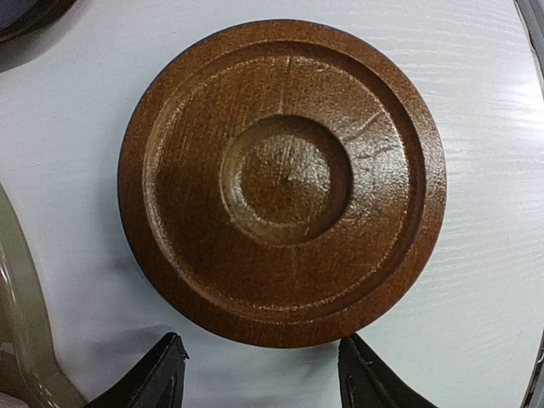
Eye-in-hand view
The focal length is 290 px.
Work out how far the spot at 195,135 is from the camera's viewpoint. No need to be exact. Answer in a sentence.
The photo places the spot at 195,135 at a depth of 87 millimeters.
depth check: the spot at 400,143 vs the spot at 144,380, which is farther
Answer in a sentence.
Of the spot at 400,143 and the spot at 144,380, the more distant from the viewpoint is the spot at 400,143.
Measure how far the spot at 144,380 and the spot at 444,132 are from each other. No need to be exact. Answer in a sentence.
The segment joining the spot at 144,380 and the spot at 444,132 has a length of 129 millimeters.
If I'm looking through this camera, how far away is the spot at 138,116? No need to be exact. Answer in a sentence.
By my estimate, the spot at 138,116 is 85 millimeters from the camera.
i need the depth for the spot at 65,395
No need to be exact. Answer in a sentence.
In camera coordinates, the spot at 65,395 has a depth of 90 millimeters.
the depth at the spot at 439,97? No need to be exact. Answer in a sentence.
From the viewpoint of this photo, the spot at 439,97 is 94 millimeters away.
